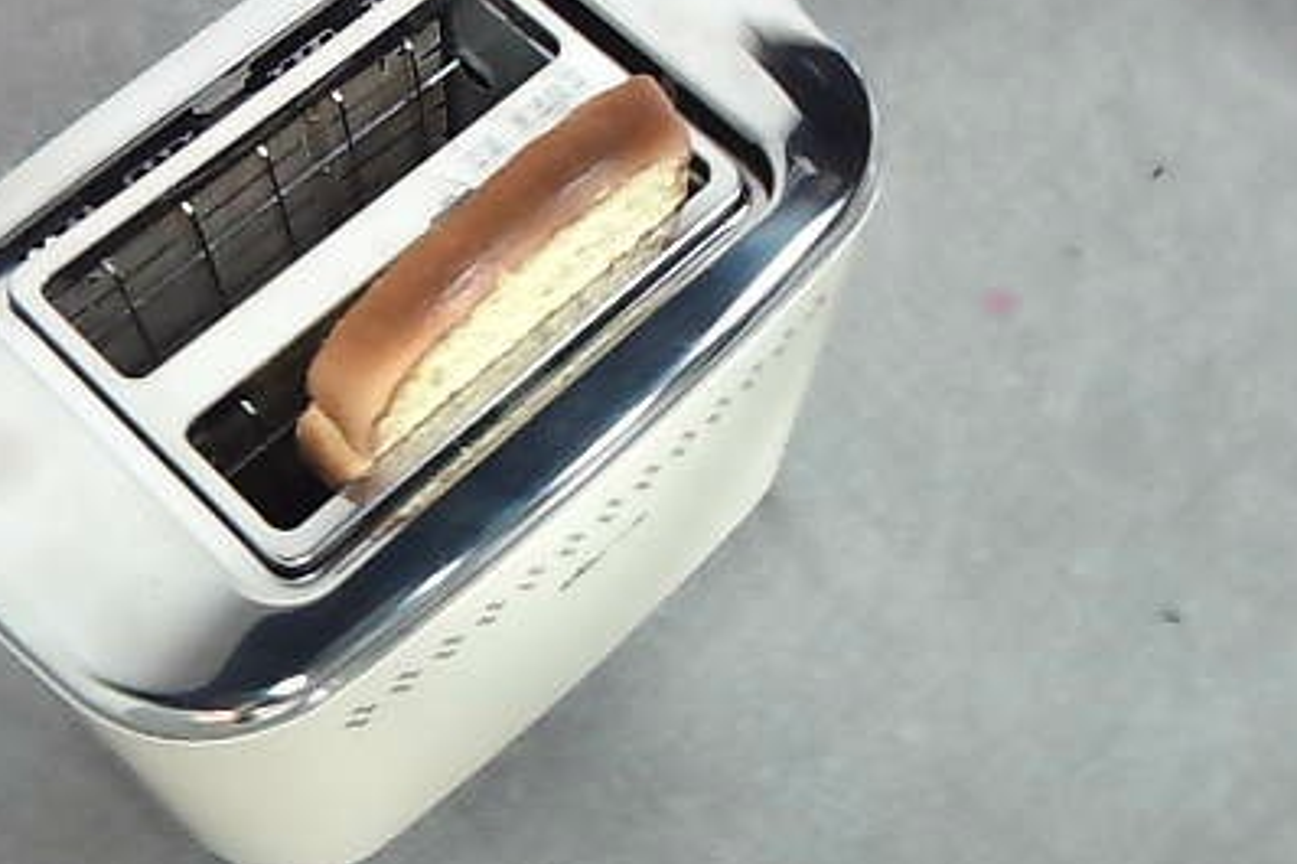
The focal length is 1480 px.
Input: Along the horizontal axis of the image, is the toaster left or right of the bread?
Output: left
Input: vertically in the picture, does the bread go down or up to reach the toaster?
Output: down
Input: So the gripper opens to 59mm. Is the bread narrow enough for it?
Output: yes
